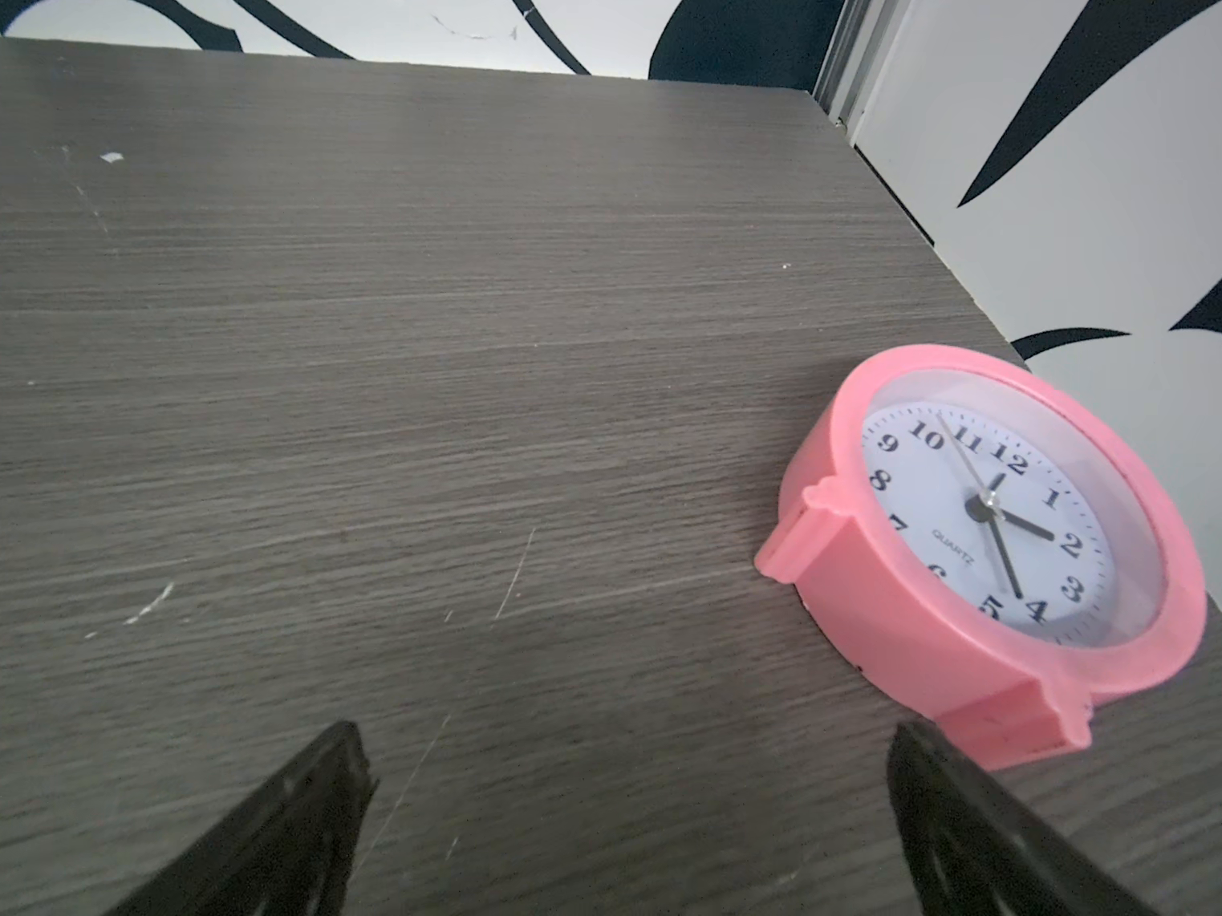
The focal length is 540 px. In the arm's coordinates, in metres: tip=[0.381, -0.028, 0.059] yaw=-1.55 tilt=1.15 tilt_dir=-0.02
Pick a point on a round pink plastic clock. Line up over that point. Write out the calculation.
Round pink plastic clock: pixel (983, 529)
Where the gripper would land: (626, 792)
Gap right in the picture ≈ 0.097 m
Gap up in the picture ≈ 0.059 m
Picture right, in the arm's axes = (cos(yaw), sin(yaw)) = (cos(-1.55), sin(-1.55)) = (0.021, -1.000)
Picture up, in the arm's axes = (-sin(yaw), cos(yaw)) = (1.000, 0.021)
Move = gap right * picture right + gap up * picture up = 0.097 * (0.021, -1.000) + 0.059 * (1.000, 0.021) = (0.061, -0.096) m
New position = tip + move = (0.381, -0.028) + (0.061, -0.096) = (0.442, -0.124) m
Distance to move = sqrt(0.061^2 + (-0.096)^2) = 0.114 m
Lined up to begin with (within 0.02 m)? 0.114 >= 0.02, so no
